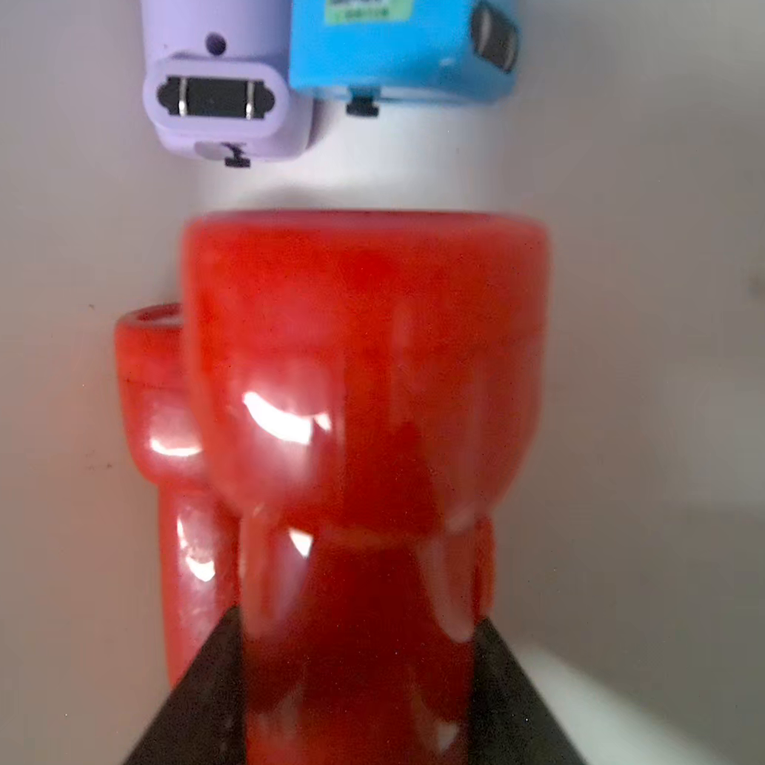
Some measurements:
- how should the end effector move to reach the blue flashlight at (399,1), relative to itself
- 0.2 in right, 3.8 in up, 0.9 in forward.
- How far in front of the end effector tip, along its axis, is the lilac flashlight at (217,23)?
- 1.9 in.
- How big is the sideways gap from the hand to the lilac flashlight at (217,23), and which way?
- 1.0 in left.
- wrist camera: gripper needs up or down to point at the lilac flashlight at (217,23)?
- Up.
